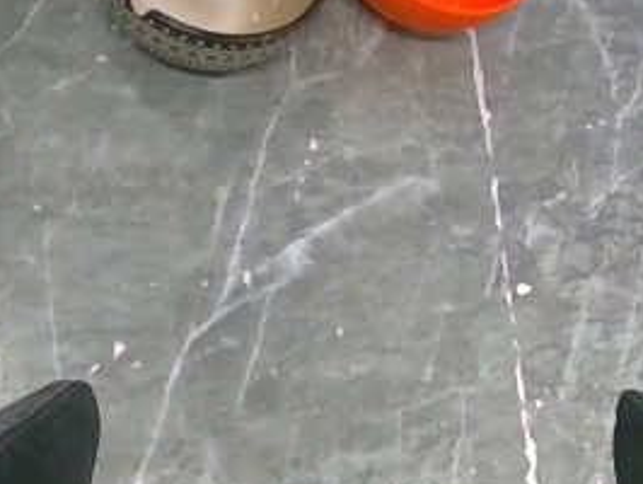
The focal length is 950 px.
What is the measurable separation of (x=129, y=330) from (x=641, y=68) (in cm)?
35.8

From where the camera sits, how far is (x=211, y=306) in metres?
0.42

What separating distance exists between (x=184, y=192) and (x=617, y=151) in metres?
0.26

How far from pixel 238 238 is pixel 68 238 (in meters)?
0.07

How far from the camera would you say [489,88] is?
52.8cm

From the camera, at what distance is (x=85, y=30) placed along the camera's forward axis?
0.46 meters

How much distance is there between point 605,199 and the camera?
0.52 metres

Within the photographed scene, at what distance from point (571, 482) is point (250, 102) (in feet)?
0.79

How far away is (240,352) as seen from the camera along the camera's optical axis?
1.361 ft

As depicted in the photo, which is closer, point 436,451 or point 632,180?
point 436,451

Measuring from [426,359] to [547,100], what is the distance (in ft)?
0.60

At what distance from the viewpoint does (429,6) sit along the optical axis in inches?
18.30

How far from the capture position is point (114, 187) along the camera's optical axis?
42.8 centimetres

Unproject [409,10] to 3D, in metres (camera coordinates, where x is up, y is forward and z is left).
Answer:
(0.115, 0.478, -0.045)

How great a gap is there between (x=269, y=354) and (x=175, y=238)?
0.07m

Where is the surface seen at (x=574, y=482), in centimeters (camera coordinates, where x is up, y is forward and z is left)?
(-11.5, 44.1, -12.1)

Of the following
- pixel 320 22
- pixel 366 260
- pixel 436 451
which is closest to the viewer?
pixel 436 451

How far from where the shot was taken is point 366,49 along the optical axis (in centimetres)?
51.0

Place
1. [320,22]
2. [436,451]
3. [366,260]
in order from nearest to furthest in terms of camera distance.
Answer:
[436,451]
[366,260]
[320,22]

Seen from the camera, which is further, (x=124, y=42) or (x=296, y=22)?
(x=124, y=42)

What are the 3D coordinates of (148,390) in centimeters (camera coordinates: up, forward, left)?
(-6.2, 39.4, 7.1)

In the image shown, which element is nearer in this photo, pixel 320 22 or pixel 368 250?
pixel 368 250

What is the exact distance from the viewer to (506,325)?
0.47 meters
